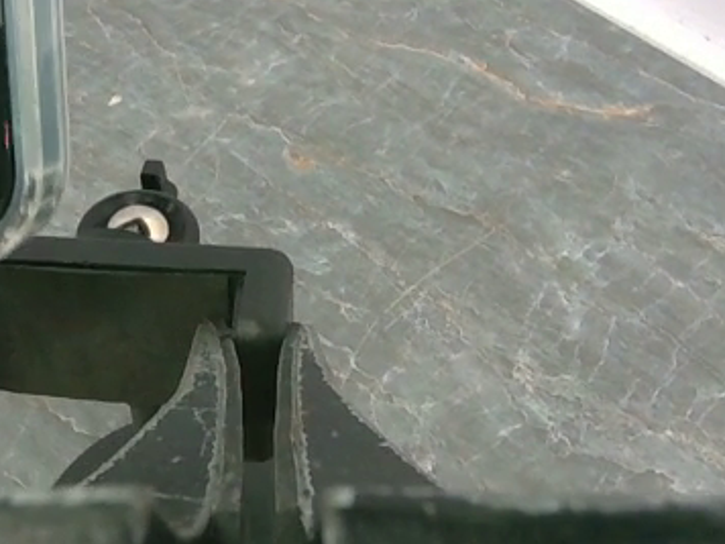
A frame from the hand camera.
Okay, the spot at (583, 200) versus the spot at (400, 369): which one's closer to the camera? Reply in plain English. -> The spot at (400, 369) sits closer.
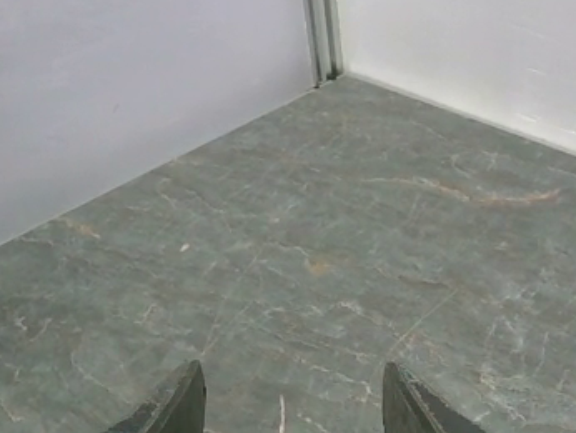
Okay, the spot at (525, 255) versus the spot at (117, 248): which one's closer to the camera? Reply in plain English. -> The spot at (525, 255) sits closer.
